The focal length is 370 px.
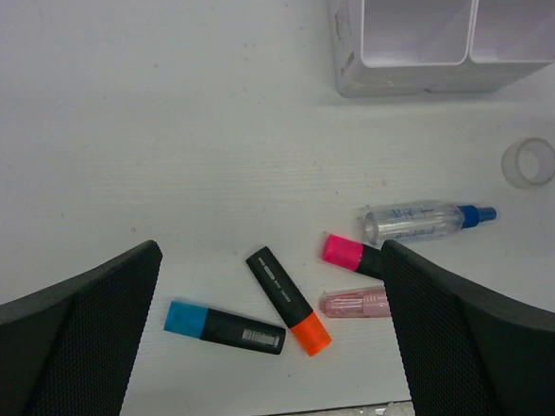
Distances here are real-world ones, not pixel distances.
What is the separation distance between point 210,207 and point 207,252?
0.042m

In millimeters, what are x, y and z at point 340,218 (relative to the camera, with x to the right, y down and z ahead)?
(61, 10, 354)

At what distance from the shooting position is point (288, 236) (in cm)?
34.7

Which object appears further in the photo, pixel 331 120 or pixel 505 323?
pixel 331 120

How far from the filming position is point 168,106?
0.344m

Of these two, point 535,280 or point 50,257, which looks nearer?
point 50,257

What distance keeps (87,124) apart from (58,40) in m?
0.084

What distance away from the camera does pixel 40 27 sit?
13.28 inches

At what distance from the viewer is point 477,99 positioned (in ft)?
1.254

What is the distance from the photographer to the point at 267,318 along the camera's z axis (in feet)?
1.107

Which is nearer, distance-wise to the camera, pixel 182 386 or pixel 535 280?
pixel 182 386

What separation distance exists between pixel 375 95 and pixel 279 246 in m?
0.179

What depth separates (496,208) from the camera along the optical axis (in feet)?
1.227

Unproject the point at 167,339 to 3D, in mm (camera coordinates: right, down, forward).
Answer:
(-97, 116, 326)

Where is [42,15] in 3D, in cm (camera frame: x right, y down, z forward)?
(-21.5, -17.7, 33.8)

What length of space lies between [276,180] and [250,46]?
0.441ft

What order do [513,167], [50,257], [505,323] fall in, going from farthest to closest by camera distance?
[513,167]
[50,257]
[505,323]

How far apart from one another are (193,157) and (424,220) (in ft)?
0.724

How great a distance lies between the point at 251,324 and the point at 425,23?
306 mm

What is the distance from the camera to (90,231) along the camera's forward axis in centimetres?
32.7

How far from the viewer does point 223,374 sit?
0.329 metres

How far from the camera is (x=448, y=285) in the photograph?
9.7 cm

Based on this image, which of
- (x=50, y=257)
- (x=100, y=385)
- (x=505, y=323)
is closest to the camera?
(x=505, y=323)
